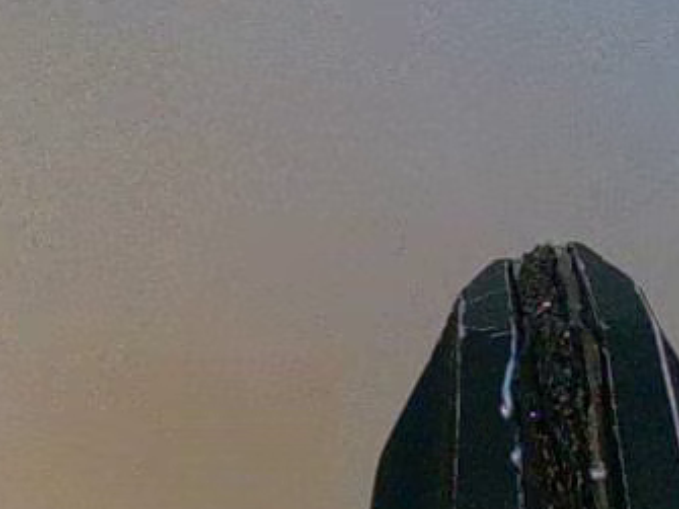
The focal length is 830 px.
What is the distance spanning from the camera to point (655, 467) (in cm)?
7.0

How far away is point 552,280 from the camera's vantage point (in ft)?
0.291

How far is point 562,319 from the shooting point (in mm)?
83

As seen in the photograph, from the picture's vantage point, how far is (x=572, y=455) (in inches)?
2.81

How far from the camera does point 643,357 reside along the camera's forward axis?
3.11 inches

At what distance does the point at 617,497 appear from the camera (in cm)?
6.8

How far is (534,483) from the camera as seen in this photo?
0.231 feet

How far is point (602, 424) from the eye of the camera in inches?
2.86
